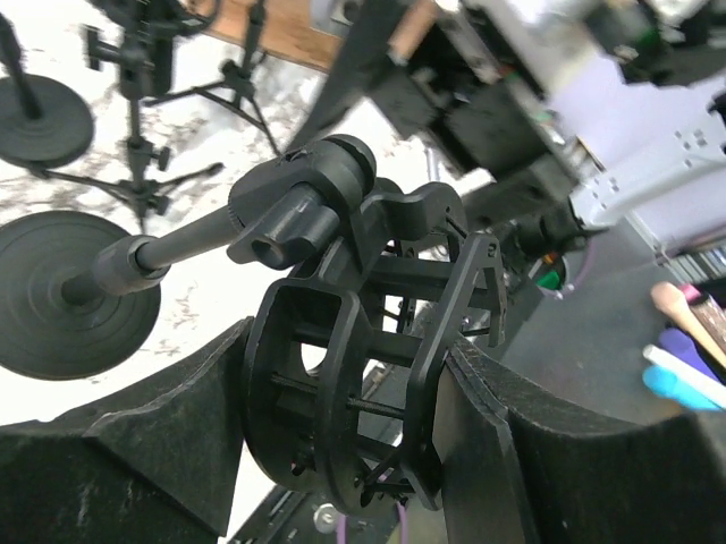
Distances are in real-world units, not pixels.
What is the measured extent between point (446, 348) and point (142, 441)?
74 mm

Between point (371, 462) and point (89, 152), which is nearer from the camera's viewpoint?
point (371, 462)

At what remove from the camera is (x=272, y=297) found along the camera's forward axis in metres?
0.121

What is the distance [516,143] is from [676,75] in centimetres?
12.9

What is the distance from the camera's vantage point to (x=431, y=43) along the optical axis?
0.205m

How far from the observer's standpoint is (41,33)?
1.687ft

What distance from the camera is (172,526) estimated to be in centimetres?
7.8

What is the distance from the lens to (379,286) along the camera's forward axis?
0.482ft

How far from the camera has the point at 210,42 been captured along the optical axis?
0.605 metres

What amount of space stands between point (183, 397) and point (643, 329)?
0.912m

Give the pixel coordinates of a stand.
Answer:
(171,243)

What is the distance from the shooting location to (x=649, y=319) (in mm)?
825

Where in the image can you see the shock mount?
(363, 375)

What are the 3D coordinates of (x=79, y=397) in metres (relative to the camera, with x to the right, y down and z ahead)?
(-0.283, 0.118, 0.434)

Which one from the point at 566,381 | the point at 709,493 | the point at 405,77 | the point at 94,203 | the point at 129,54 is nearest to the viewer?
the point at 709,493

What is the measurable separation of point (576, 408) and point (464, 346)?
0.040m

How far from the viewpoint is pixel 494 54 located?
7.19 inches

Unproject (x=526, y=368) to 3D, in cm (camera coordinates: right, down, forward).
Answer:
(24.5, 13.9, 67.4)

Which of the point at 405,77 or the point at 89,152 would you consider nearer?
the point at 405,77
